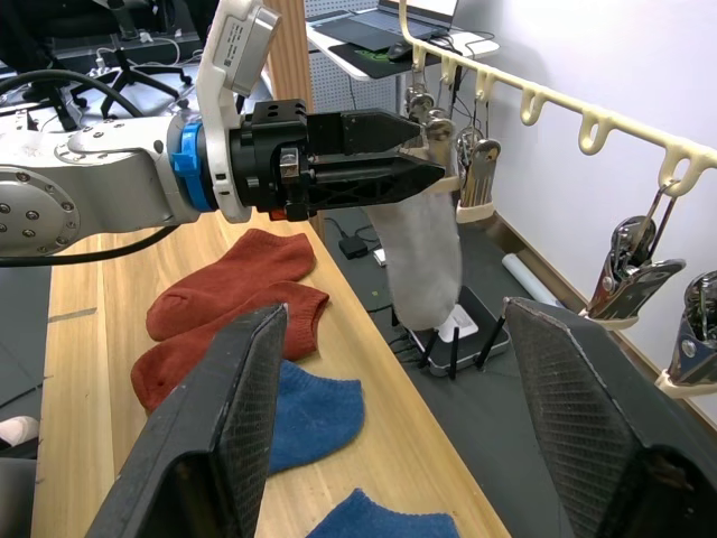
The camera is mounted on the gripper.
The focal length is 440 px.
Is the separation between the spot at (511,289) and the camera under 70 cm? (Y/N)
N
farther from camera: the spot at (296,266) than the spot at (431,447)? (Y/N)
Y
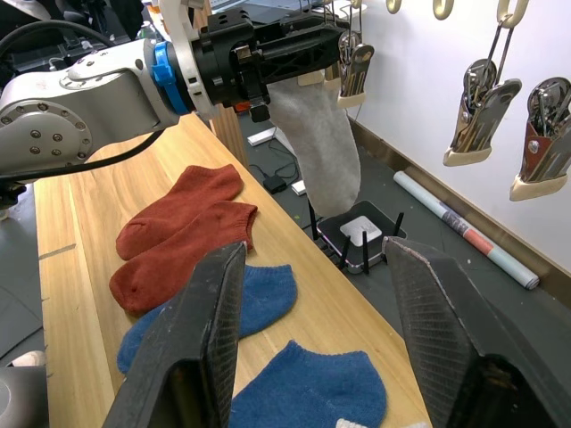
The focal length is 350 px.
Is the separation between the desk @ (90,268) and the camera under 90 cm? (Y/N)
Y
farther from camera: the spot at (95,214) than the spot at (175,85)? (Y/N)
Y
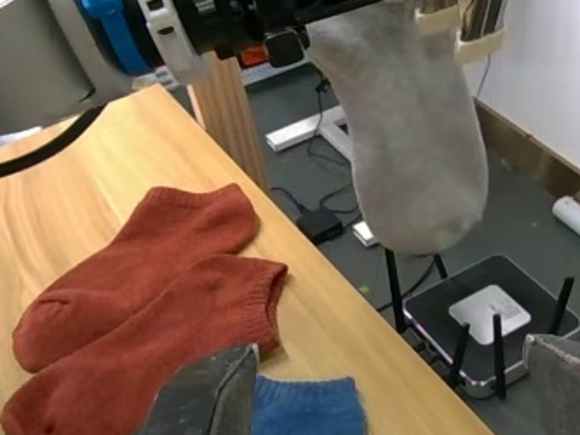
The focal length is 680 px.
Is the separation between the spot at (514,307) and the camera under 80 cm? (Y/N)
N
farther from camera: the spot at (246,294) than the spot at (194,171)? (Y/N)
N
